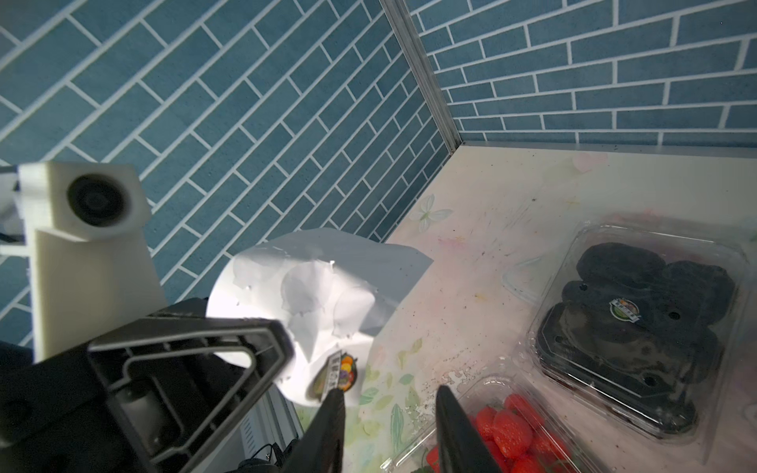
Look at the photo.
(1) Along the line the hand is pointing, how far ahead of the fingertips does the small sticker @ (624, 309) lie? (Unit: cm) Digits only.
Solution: 15.4
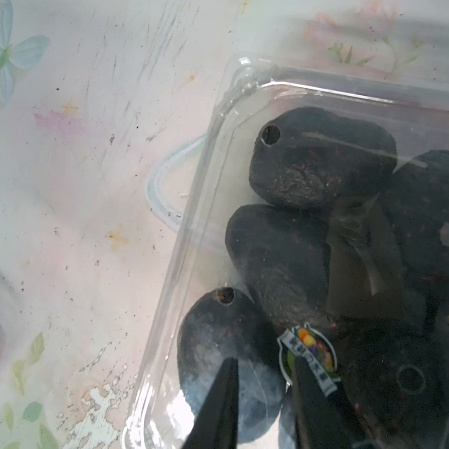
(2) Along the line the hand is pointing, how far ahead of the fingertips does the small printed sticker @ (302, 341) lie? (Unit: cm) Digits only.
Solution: 1.2
